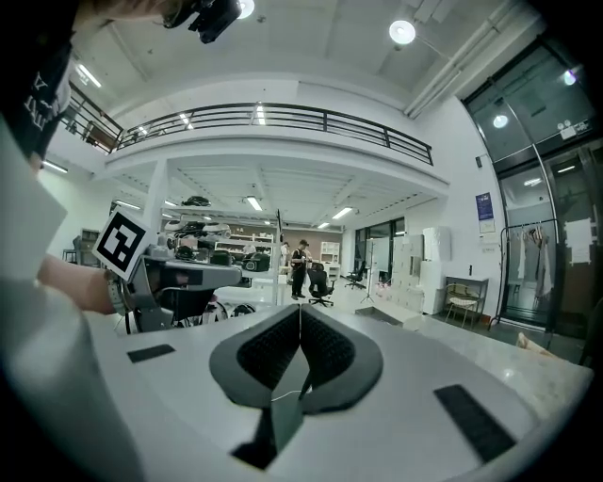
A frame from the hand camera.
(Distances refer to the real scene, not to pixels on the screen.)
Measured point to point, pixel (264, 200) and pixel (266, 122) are 85.8 in apart.
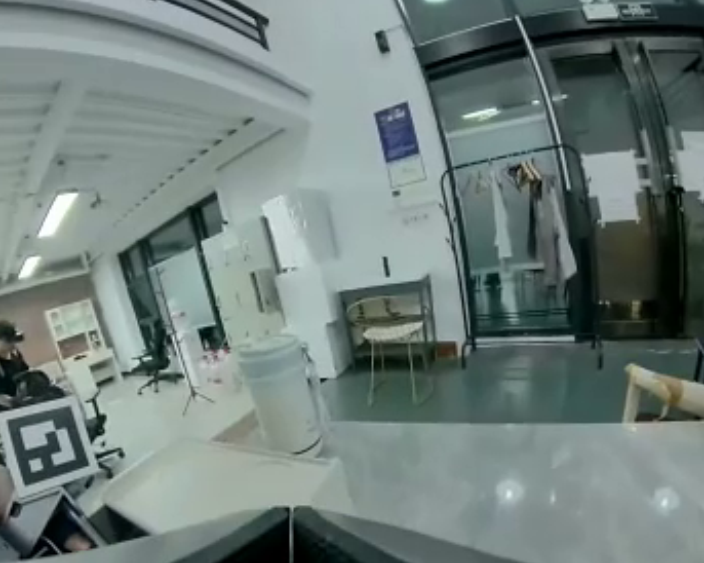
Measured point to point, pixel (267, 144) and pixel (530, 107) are 92.9 in apart.
